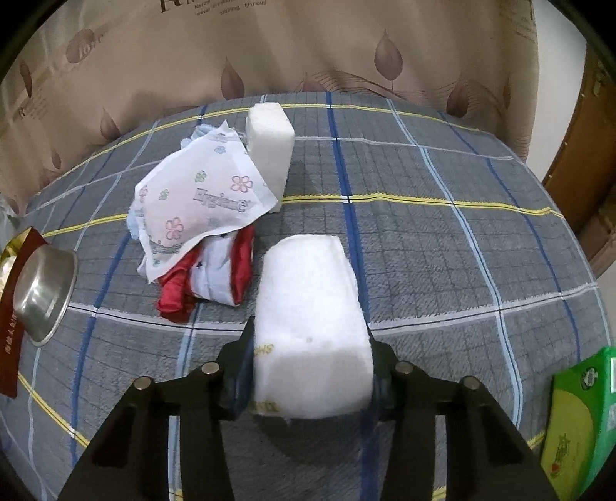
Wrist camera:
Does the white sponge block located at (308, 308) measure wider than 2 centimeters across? yes
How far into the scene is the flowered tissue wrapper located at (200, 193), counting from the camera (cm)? 12.4
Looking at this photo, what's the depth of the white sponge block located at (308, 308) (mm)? 97
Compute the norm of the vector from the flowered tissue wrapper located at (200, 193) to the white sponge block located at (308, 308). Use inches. 3.6
